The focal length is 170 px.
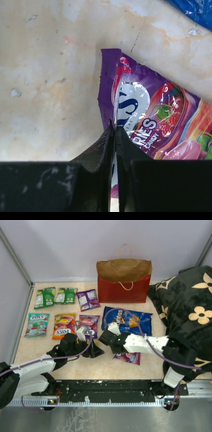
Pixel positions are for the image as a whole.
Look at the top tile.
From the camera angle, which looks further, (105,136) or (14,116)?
(14,116)

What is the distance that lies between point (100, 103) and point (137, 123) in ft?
0.12

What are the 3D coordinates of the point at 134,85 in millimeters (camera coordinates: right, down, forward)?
(23, -16, 135)

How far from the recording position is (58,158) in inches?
7.21

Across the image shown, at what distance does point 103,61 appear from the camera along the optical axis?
13.9 centimetres

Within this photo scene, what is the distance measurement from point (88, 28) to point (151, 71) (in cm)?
6.4

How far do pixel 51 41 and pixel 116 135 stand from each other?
0.10m

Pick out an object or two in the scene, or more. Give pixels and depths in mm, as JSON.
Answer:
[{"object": "purple packet", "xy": [172, 123], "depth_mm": 147}]

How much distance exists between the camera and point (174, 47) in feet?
0.51

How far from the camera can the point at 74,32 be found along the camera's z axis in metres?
0.15

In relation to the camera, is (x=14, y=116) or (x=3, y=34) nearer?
(x=3, y=34)

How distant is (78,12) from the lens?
0.468 ft

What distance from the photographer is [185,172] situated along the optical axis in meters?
0.03

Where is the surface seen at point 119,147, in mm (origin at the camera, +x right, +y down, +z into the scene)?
(8, 23, 97)

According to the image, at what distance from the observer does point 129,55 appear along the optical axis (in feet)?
0.51

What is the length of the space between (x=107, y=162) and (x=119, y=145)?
2.6cm

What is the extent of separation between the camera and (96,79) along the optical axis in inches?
6.32

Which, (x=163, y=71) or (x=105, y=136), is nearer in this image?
(x=105, y=136)
